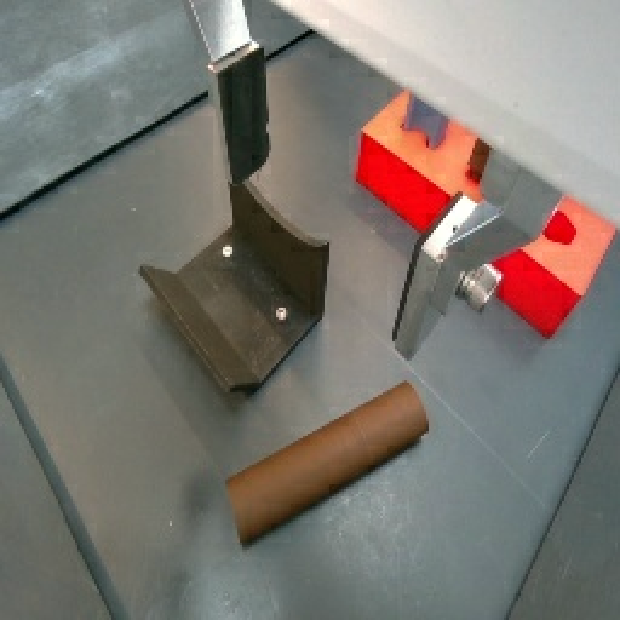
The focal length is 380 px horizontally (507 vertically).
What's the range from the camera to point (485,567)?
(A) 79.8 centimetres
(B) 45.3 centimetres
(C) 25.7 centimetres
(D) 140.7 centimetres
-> (C)
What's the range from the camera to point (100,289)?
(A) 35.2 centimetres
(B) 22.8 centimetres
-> (A)
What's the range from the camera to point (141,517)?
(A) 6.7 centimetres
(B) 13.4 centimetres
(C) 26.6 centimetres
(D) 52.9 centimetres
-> (C)
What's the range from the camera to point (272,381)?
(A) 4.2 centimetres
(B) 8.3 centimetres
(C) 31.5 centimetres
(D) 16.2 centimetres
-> (C)
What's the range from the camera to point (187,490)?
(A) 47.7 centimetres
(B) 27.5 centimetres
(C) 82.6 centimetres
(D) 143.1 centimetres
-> (B)
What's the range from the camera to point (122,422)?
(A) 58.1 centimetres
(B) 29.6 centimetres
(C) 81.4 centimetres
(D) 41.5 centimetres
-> (B)
